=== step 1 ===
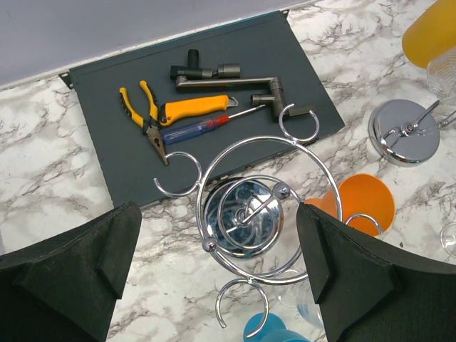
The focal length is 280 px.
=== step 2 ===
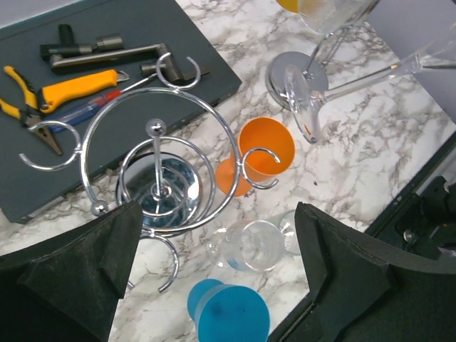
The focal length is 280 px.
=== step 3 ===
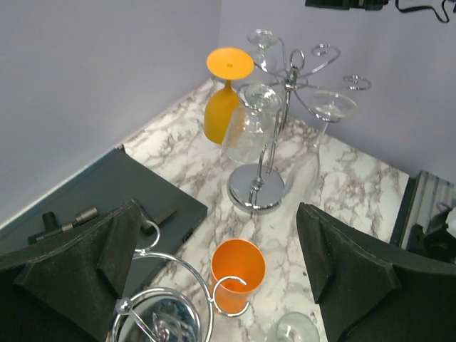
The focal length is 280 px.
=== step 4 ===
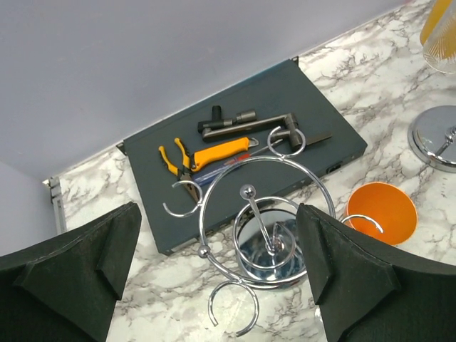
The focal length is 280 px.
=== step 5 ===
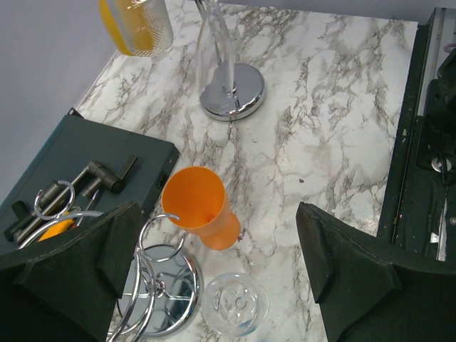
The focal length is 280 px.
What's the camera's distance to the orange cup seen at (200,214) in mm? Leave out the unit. 436
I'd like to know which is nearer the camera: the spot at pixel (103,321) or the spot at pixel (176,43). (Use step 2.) spot at pixel (103,321)
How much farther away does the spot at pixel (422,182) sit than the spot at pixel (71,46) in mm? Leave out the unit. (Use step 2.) 197
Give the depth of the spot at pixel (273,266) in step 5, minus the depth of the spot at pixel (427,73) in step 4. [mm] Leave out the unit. -169
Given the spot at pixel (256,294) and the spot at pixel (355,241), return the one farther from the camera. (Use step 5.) spot at pixel (256,294)
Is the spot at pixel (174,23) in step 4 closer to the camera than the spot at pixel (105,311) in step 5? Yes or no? no
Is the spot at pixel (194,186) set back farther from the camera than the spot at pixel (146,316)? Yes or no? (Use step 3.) yes
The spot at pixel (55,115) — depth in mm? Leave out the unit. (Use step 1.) 528
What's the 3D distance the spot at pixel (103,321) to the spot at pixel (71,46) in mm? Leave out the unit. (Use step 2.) 484
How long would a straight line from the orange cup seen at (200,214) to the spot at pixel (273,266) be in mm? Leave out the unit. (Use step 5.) 148
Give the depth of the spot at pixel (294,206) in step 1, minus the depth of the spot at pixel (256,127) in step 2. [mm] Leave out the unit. 119
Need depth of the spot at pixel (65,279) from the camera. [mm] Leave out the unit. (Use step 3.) 84
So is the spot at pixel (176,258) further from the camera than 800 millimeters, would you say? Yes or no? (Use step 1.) no
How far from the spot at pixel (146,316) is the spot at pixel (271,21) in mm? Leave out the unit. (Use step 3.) 798
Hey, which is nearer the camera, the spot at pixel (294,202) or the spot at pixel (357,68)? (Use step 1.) spot at pixel (294,202)
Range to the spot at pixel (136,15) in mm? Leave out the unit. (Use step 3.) 616
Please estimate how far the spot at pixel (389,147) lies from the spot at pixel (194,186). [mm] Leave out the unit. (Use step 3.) 589
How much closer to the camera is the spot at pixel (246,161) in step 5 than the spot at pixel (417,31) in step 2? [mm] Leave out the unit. 156
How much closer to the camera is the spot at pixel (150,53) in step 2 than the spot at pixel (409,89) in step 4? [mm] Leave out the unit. 122
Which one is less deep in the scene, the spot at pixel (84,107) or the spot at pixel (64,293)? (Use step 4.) spot at pixel (64,293)
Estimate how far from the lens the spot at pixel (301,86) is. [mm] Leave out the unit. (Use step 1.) 544
